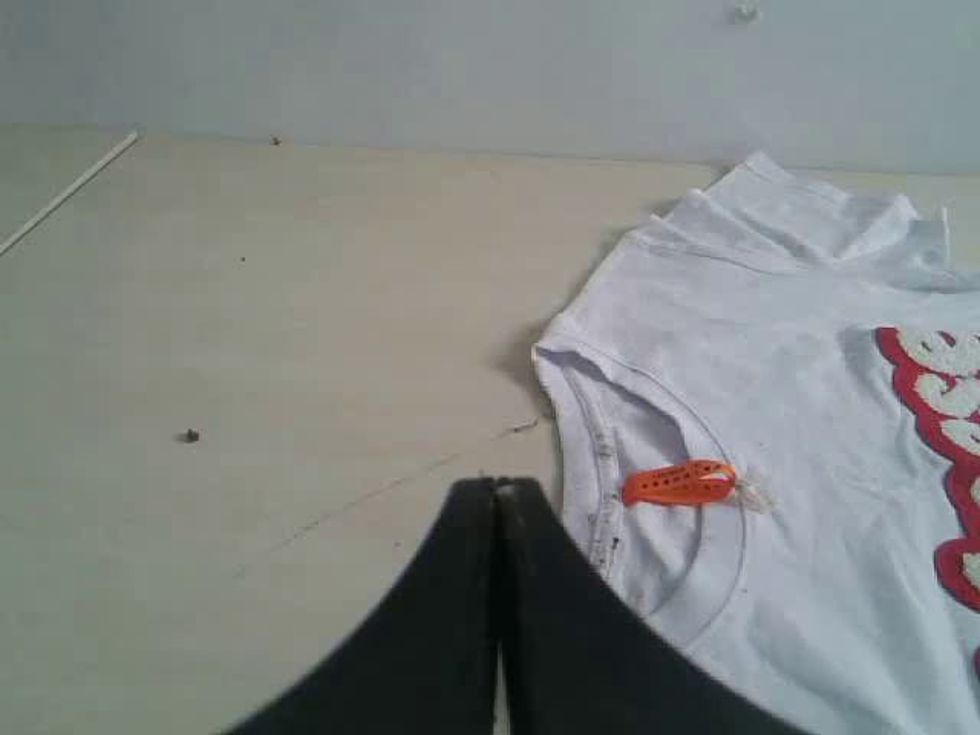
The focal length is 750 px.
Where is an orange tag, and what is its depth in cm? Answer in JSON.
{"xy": [699, 481], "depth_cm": 33.8}
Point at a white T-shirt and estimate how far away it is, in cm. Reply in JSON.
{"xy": [726, 340], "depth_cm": 44.8}
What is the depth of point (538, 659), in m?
0.070
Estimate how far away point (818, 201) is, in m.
0.614
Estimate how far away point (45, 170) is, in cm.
60.2
